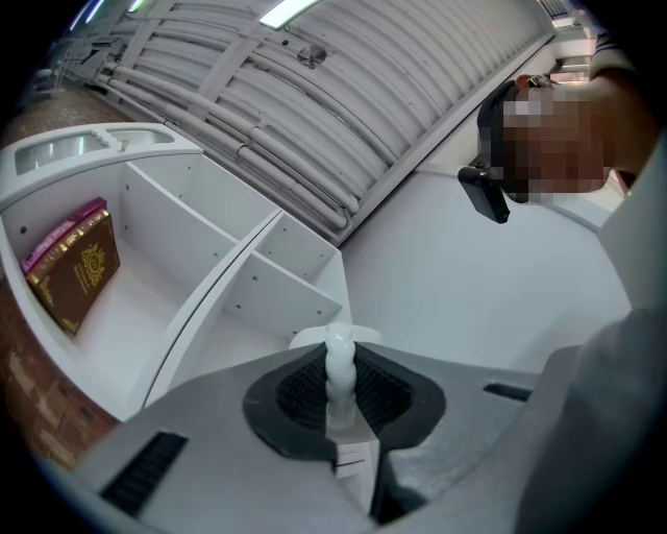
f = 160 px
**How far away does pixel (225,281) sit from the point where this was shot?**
8.9 inches

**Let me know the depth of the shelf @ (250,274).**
13.3 inches

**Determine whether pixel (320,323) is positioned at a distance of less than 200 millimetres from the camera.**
no

